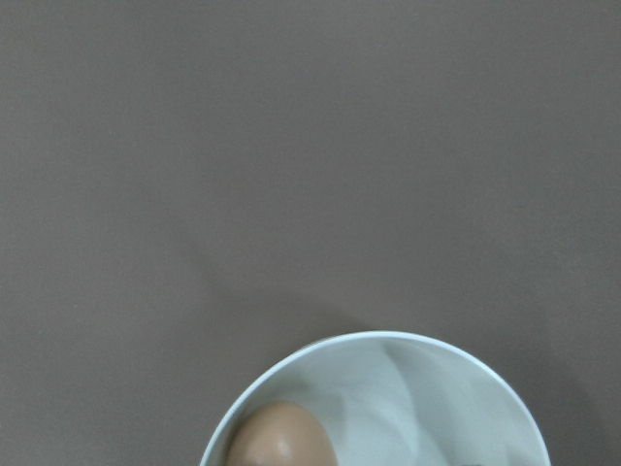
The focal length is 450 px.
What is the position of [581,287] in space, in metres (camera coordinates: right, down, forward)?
(0.118, 0.023, 0.196)

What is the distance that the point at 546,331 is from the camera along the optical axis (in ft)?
0.64

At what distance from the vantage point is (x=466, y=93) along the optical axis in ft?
0.63

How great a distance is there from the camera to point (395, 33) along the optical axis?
18.9 cm

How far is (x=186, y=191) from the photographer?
0.602 ft

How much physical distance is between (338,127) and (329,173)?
0.063ft

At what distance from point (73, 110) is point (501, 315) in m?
0.20

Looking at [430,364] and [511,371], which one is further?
[511,371]

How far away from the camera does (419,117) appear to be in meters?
0.19

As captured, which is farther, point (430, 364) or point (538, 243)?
point (538, 243)

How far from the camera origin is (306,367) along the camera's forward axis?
18.1 cm

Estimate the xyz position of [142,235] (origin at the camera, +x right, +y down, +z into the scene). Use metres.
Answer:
(-0.068, 0.000, 0.183)

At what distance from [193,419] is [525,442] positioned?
0.12m

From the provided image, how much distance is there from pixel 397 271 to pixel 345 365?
0.146 ft

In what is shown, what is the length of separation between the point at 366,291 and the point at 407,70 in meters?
0.09

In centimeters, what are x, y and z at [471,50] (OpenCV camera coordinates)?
(6.8, -7.8, 19.1)

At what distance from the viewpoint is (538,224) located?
0.20 m

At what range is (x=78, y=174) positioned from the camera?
0.591 feet

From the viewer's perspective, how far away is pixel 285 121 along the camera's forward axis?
186 mm

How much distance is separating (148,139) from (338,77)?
8.1cm

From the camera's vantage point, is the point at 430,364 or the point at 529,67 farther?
the point at 529,67
